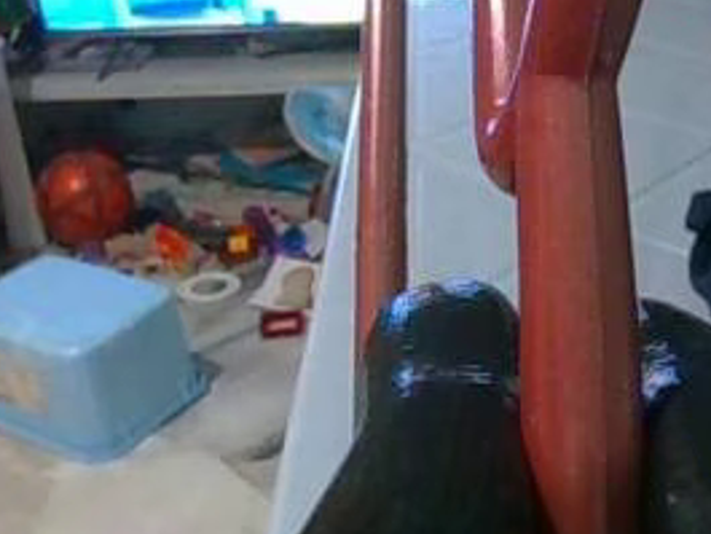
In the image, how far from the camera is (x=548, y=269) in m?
0.08

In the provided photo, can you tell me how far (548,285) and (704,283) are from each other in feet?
0.78

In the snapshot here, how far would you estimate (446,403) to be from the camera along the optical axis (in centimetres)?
7.2

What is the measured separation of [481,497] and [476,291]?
0.03m

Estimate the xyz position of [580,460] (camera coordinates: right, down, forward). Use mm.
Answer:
(14, 12, 69)

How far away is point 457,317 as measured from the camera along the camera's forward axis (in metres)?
0.08

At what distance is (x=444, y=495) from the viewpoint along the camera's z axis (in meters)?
0.06

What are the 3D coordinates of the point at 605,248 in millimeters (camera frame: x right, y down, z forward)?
(18, -1, 79)

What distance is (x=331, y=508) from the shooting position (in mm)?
65

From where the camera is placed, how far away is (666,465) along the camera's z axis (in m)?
0.07

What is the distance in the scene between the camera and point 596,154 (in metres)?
0.08

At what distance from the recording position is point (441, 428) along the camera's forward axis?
0.226 ft

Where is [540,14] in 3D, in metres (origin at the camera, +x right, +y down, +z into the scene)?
(0.015, -0.021, 0.090)

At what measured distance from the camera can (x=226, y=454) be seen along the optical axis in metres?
1.49
